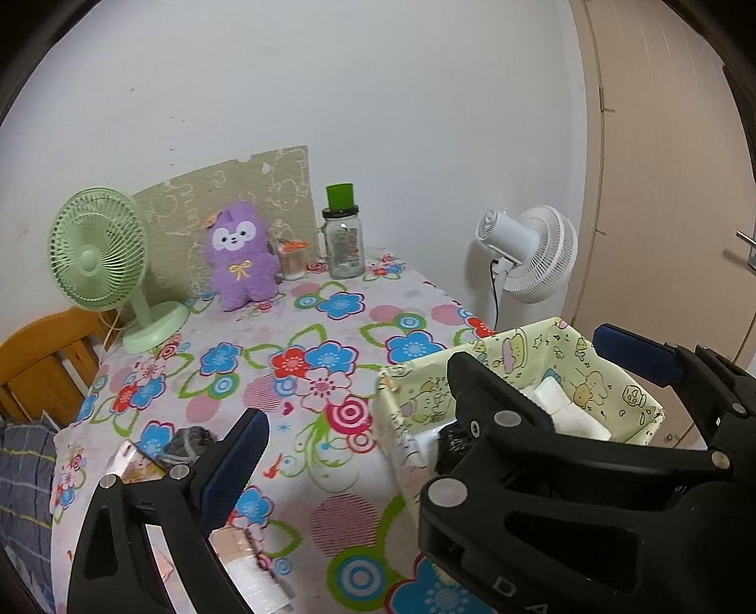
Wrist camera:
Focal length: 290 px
Which side of the image centre is crowded by the purple plush, left or right? Format: JSON -> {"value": "left"}
Pushing the purple plush from its left side in the image, would it travel toward the edge or the middle of the photo? Format: JSON -> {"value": "the middle"}
